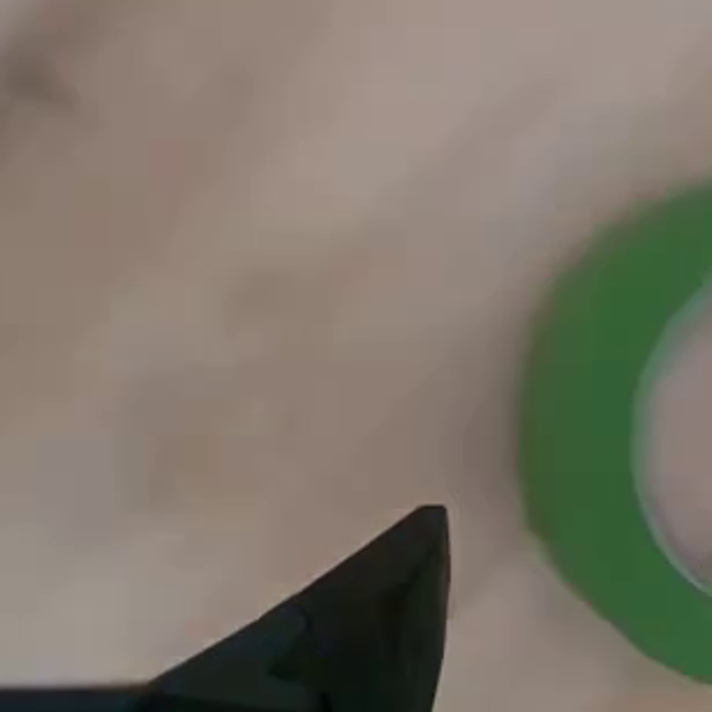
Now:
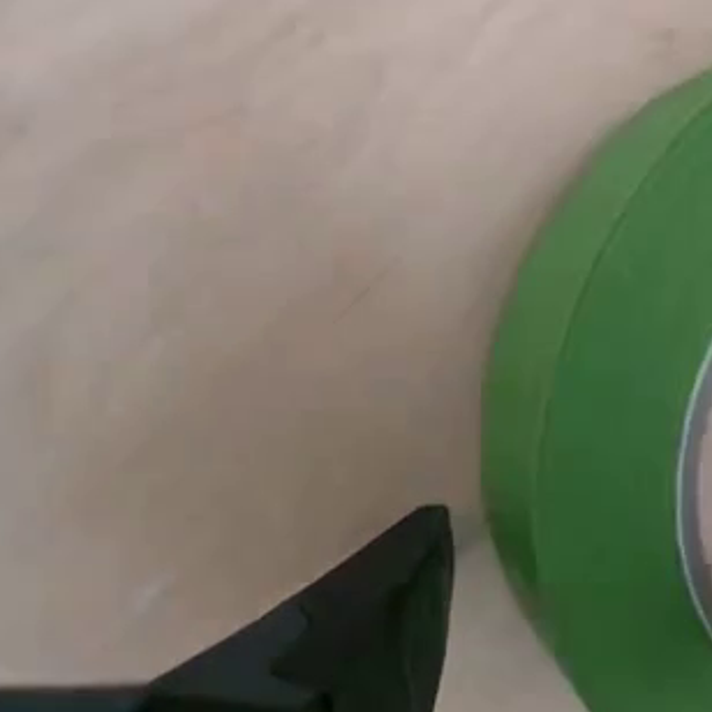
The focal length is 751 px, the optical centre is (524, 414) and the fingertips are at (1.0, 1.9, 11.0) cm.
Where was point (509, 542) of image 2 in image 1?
[533, 515]
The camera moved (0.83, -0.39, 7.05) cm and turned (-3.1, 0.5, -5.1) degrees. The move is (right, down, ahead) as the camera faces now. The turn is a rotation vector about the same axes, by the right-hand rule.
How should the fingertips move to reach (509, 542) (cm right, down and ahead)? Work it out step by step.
In image 1: (533, 515)
Lens distortion: small
With the camera's turn undone = (533, 515) rotated by (3.1, -0.5, 5.1) degrees = (519, 474)
Parallax in y = 474 - 542 = -68 px
Pixels from centre = 474 - 414 = 60 px
Depth = (focal length × move down - pixels from centre × move ahead) / parallax = (751 × (-0.39) - 60 × 7.05) / (-68) = (-292.89 - 423) / (-68) = -715.89 / (-68) = 10.5 cm
Right of the camera = (x - centre x) × depth / focal length = (509 - 524) × 10.5 / 751 = -0.2 cm
Down from the camera = (y - centre y) × depth / focal length = (542 - 414) × 10.5 / 751 = 1.8 cm
Offset = (right, down, depth) - fingertips = (-0.2, 1.8, 10.5) - (1.0, 1.9, 11.0) = (-1.2, -0.1, -0.5) cm
Is that point where the fingertips would close? yes
